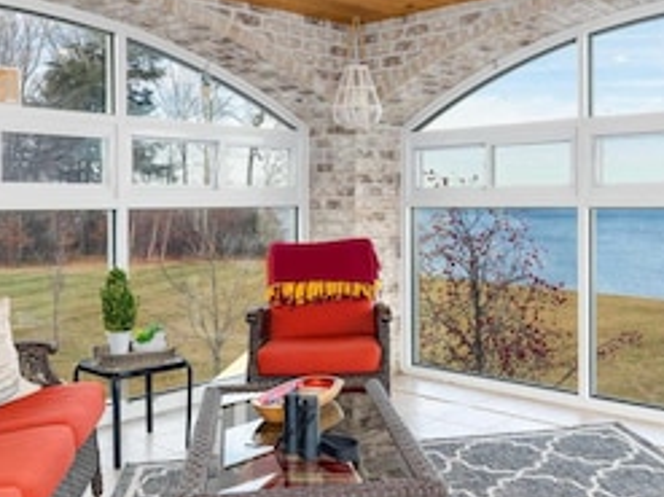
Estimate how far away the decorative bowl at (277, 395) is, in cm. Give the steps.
Edge pixels: (255, 410), (343, 380)
True size ≈ 35.4 cm
Size in pixels = √((343 - 255)² + (410 - 380)²) = 93 px
Focal length ≈ 780 px
Depth = focal length · true size / size in pixels = 780 · 35.4 / 93 = 296.9 cm
